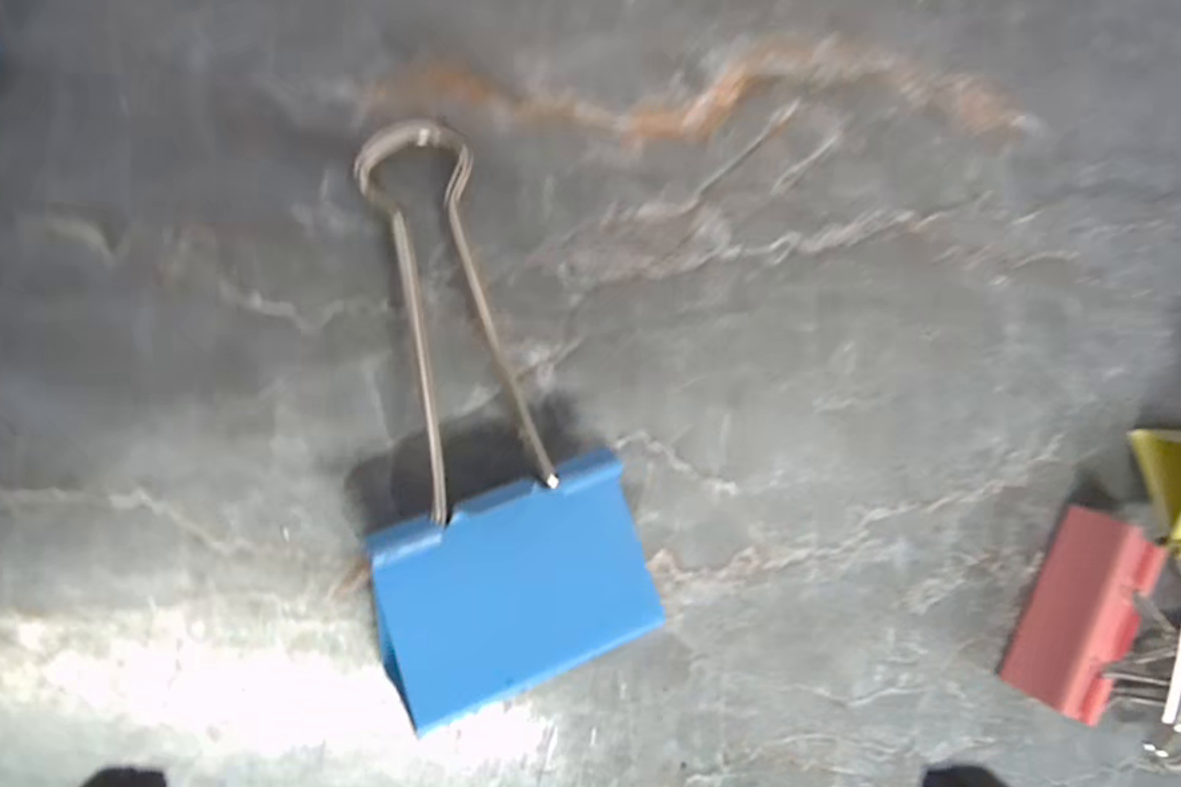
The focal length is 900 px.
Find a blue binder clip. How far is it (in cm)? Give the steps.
Pixel: (509, 587)
Endpoints: (373, 137), (538, 683)
Size in pixels = √((538 - 373)² + (683 - 137)²) = 570 px
Physical size ≈ 9.8 cm
Distance from the camera = focal length · physical size / size in pixels = 900 · 9.8 / 570 = 15.5 cm
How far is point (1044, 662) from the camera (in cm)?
24.6
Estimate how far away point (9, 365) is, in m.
0.14
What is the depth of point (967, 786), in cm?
8.6
